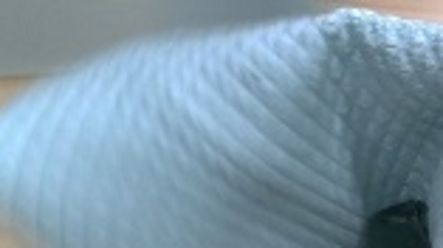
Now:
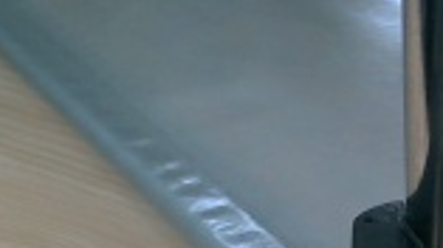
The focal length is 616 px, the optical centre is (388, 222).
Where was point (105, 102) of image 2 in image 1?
out of view
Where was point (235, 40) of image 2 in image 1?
out of view
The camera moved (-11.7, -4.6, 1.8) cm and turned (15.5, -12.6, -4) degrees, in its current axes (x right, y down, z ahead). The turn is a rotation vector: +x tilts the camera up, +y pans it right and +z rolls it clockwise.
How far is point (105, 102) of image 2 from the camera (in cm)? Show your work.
Same point in image 1: out of view, so can't triangulate
Depth ≈ 26.8 cm
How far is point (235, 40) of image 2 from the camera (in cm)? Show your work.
Same point in image 1: out of view, so can't triangulate
Depth ≈ 30.4 cm
